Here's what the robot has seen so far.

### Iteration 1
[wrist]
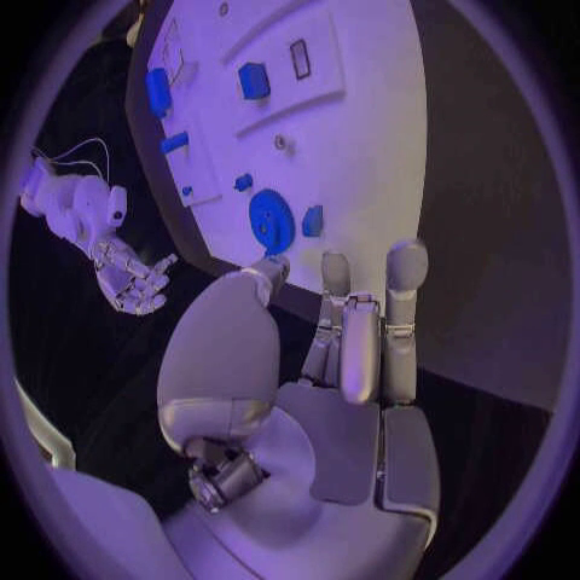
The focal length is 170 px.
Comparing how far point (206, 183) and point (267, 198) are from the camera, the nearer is point (267, 198).
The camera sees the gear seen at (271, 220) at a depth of 160 millimetres.
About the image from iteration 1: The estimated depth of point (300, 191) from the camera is 140 millimetres.

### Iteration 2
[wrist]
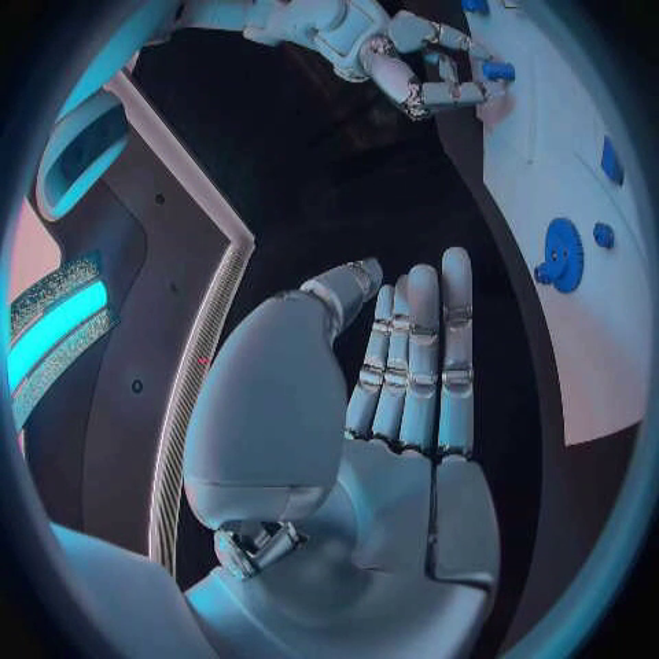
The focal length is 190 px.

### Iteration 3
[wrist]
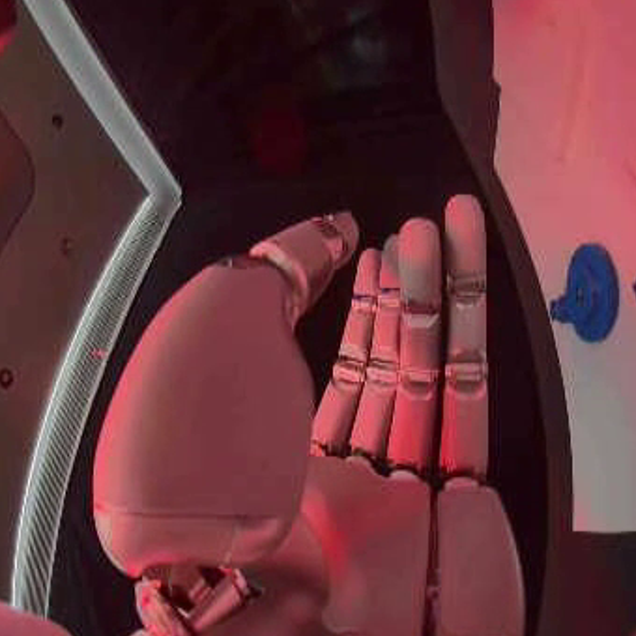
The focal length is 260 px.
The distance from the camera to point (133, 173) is 1366 millimetres.
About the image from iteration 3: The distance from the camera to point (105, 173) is 1181 millimetres.
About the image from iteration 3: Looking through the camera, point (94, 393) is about 1067 millimetres away.
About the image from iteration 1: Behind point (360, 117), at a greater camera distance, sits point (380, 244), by 45 millimetres.
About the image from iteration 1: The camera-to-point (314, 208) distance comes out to 134 millimetres.
